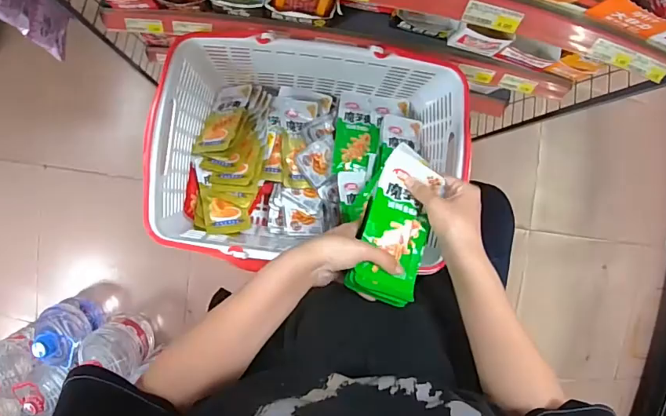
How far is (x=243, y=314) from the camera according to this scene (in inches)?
16.23

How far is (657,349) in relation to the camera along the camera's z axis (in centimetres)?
148.0

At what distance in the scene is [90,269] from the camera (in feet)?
4.49

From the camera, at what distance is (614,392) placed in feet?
5.02

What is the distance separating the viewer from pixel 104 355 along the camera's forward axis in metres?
1.05

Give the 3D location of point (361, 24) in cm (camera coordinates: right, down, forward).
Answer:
(4.2, -26.6, 66.5)

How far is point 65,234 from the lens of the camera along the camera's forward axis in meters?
1.32

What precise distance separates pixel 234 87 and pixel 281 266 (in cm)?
49.1

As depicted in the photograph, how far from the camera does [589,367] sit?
153.6 centimetres

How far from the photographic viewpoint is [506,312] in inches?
16.88

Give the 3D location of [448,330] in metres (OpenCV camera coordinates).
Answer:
(0.130, 0.136, 0.519)

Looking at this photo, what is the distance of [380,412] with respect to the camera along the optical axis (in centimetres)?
30.4

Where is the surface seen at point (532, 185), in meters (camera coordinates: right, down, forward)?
(0.636, -0.071, 1.450)

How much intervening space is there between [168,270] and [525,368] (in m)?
1.17
